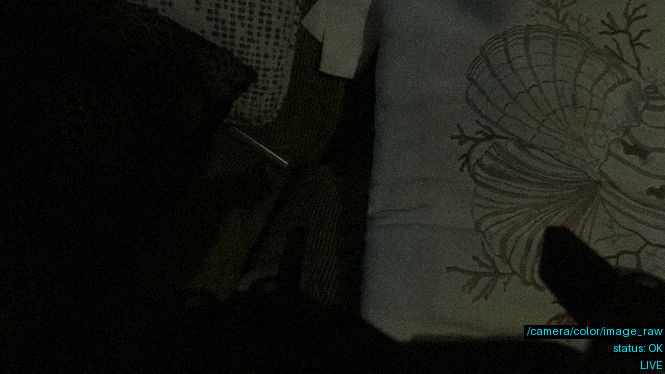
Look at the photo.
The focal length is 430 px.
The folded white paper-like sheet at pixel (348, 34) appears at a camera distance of 56 centimetres.
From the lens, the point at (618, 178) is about 42 centimetres away.
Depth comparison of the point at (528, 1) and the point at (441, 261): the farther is the point at (528, 1).
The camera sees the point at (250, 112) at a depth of 48 centimetres.
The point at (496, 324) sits 40 centimetres from the camera.
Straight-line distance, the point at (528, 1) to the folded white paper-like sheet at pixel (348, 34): 22 centimetres.
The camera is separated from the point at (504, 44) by 46 centimetres.
